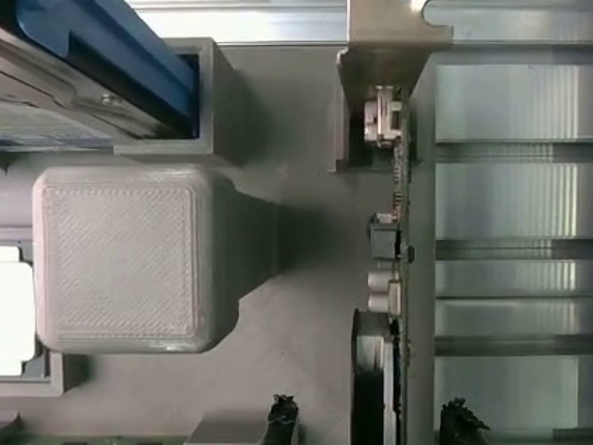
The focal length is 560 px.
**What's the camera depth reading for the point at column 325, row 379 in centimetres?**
22.1 cm

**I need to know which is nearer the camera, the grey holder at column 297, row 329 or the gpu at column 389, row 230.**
the gpu

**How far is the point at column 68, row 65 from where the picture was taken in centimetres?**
11.4 cm

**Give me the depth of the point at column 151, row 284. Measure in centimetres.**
8.2 cm

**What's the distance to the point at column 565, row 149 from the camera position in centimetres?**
21.7 cm

